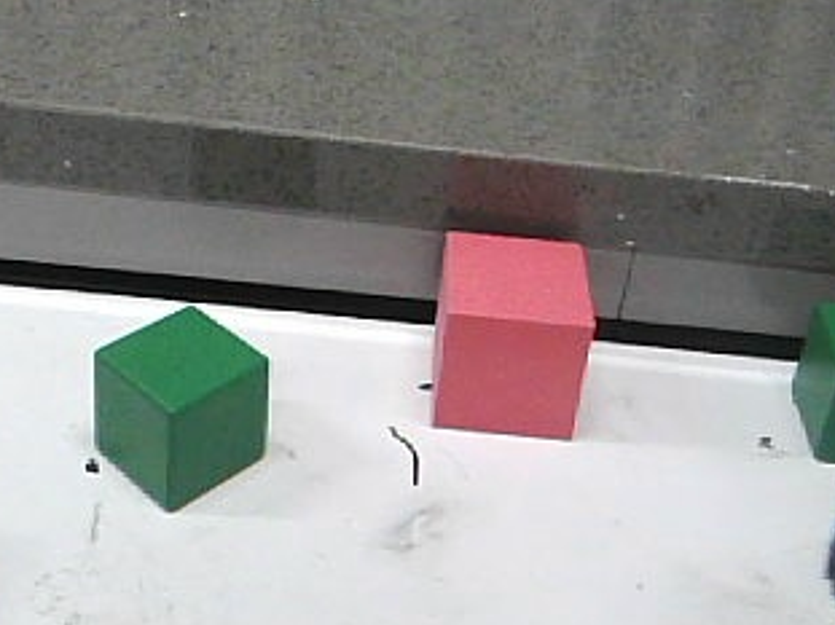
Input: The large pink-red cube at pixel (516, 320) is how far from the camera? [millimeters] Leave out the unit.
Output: 517
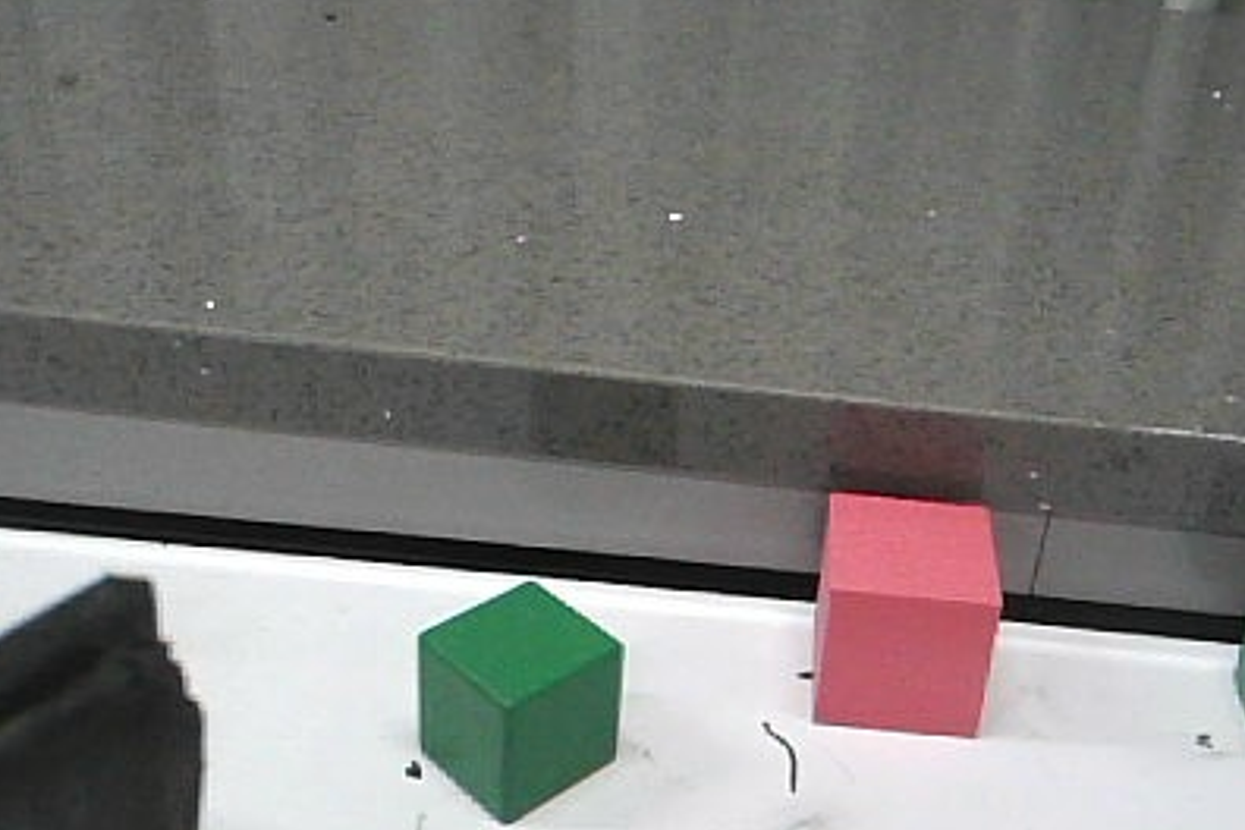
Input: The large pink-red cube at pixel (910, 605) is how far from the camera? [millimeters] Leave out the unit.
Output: 519
